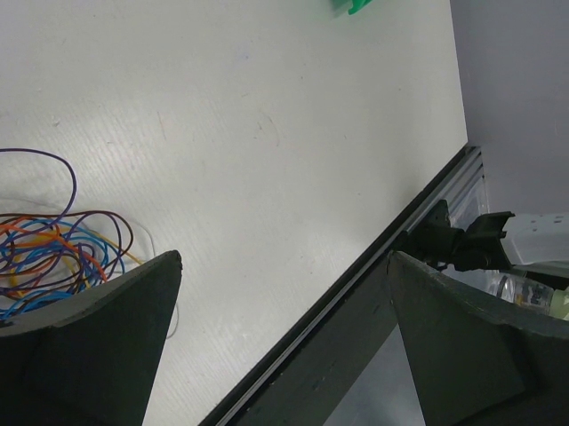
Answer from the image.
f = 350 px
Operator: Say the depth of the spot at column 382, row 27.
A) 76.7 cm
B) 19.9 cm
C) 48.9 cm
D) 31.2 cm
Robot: C)
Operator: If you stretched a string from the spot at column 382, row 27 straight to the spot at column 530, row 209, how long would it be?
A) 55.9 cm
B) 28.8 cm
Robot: A)
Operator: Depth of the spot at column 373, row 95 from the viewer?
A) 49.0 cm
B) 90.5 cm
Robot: A)
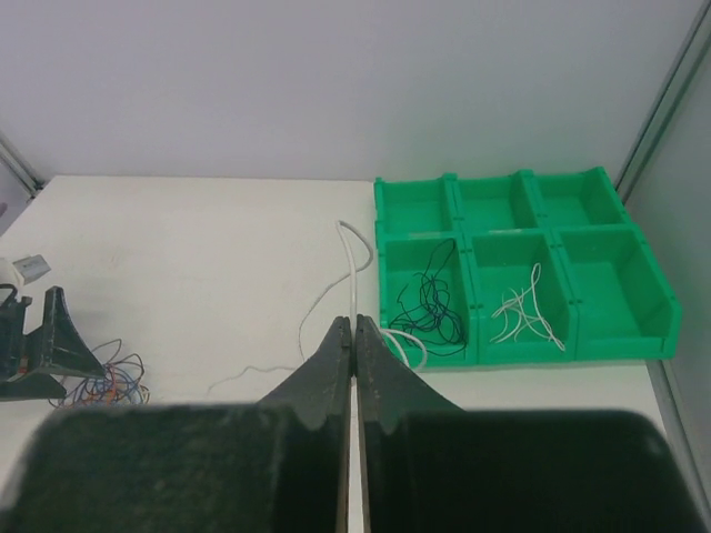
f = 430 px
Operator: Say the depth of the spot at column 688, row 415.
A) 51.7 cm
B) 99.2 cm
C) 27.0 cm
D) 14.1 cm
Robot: A)
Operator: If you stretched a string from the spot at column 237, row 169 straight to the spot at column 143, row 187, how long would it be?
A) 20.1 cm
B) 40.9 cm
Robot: A)
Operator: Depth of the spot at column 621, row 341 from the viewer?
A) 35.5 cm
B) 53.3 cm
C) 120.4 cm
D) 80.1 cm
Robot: B)
